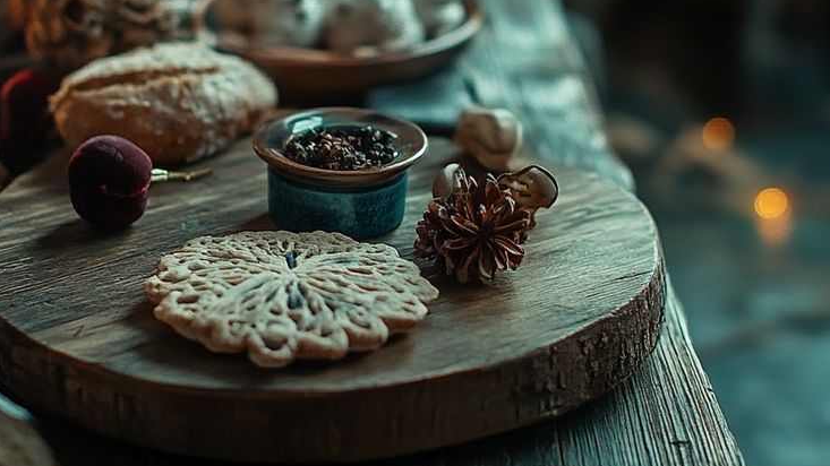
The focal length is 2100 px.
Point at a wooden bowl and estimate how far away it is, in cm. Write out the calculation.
Pixel: (335, 66)
Endpoints: (196, 36), (452, 61)
Apparent size = sqrt((452 - 196)^2 + (61 - 36)^2) = 257 px
Actual size: about 14.7 cm
Distance from the camera = focal length * actual size / apparent size = 2100 * 14.7 / 257 = 120.1 cm
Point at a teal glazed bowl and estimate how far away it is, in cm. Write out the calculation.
Pixel: (338, 187)
Endpoints: (268, 173), (405, 177)
Apparent size = sqrt((405 - 268)^2 + (177 - 173)^2) = 137 px
Actual size: about 6.5 cm
Distance from the camera = focal length * actual size / apparent size = 2100 * 6.5 / 137 = 99.6 cm
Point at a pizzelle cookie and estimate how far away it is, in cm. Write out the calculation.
Pixel: (288, 294)
Endpoints: (146, 292), (437, 294)
Apparent size = sqrt((437 - 146)^2 + (294 - 292)^2) = 291 px
Actual size: about 12.8 cm
Distance from the camera = focal length * actual size / apparent size = 2100 * 12.8 / 291 = 92.4 cm
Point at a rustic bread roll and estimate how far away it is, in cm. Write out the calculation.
Pixel: (165, 102)
Endpoints: (49, 104), (276, 96)
Apparent size = sqrt((276 - 49)^2 + (104 - 96)^2) = 227 px
Actual size: about 11.8 cm
Distance from the camera = focal length * actual size / apparent size = 2100 * 11.8 / 227 = 109.2 cm
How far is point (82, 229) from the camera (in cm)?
101.2
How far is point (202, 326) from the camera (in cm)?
89.7
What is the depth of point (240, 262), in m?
0.953
